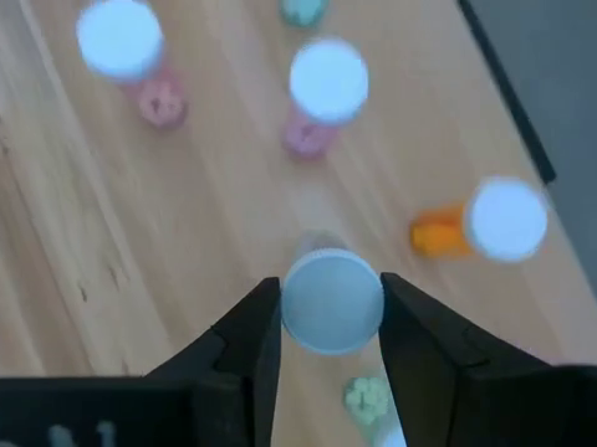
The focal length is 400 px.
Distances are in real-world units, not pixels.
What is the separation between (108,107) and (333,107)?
0.370ft

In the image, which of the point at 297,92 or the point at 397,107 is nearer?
the point at 297,92

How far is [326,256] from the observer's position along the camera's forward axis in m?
0.10

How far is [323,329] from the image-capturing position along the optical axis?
0.10 m

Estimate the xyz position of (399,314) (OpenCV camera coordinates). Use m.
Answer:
(0.021, 0.019, 0.086)

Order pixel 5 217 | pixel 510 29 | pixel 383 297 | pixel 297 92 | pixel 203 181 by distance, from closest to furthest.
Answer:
pixel 383 297
pixel 297 92
pixel 203 181
pixel 5 217
pixel 510 29

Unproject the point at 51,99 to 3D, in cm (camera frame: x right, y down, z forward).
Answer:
(-20.2, -10.1, 32.0)

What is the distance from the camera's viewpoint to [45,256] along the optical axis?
310 mm

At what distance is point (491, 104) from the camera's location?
0.653 ft

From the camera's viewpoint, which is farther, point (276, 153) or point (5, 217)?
point (5, 217)

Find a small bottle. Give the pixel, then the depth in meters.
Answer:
[332,299], 0.096 meters

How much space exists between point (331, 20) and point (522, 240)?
0.13 m

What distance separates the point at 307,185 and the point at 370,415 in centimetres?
10.5

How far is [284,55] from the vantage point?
0.19 meters

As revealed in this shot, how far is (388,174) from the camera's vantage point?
19.1 centimetres

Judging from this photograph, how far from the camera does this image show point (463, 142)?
19.6 cm

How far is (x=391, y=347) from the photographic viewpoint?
0.09m

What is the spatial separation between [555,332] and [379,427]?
0.10 meters
